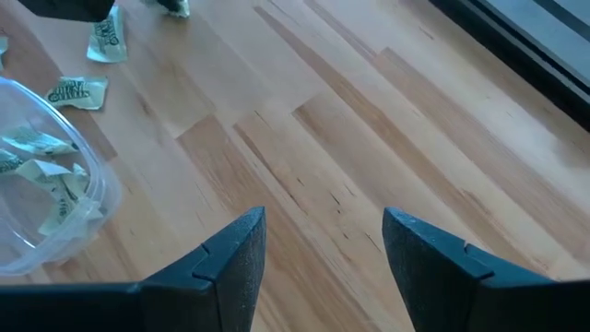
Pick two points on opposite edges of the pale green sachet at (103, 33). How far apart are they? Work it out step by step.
Physical size ≈ 3.0 cm
Edge pixels: (91, 33), (123, 33)
Size in the image = 123 − 91 = 32 px
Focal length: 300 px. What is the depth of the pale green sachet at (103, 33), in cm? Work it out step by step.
Depth = focal length × physical size / size in the image = 300 × 3.0 / 32 = 28.1 cm
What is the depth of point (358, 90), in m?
0.265
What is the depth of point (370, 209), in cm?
23.4
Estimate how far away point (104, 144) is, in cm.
24.8
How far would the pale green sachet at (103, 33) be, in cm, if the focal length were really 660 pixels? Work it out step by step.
Depth = focal length × physical size / size in the image = 660 × 3.0 / 32 = 61.9 cm
